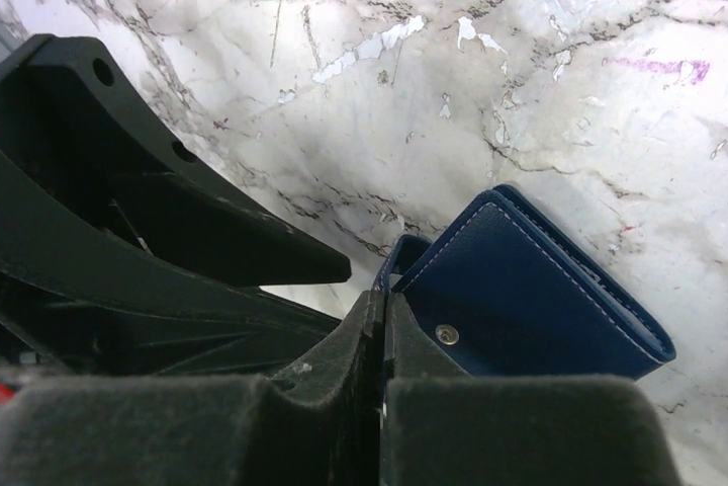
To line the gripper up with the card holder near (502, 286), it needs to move 1.4 in to the right.
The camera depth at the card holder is 5.4 in.
